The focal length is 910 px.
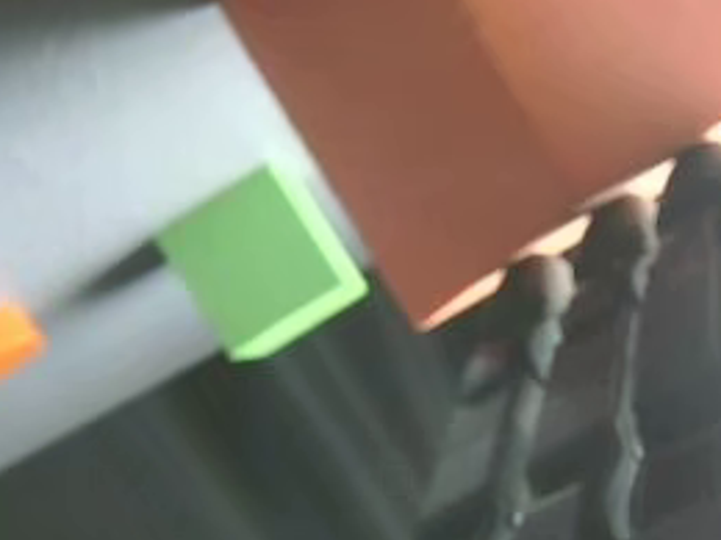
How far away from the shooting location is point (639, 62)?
0.177 m

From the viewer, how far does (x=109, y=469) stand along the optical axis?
0.859 metres

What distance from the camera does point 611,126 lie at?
0.171 meters

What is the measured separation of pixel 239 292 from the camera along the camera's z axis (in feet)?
1.423

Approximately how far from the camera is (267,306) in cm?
43.2

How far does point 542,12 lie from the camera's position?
0.177 m

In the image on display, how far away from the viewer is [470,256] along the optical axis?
0.211 metres
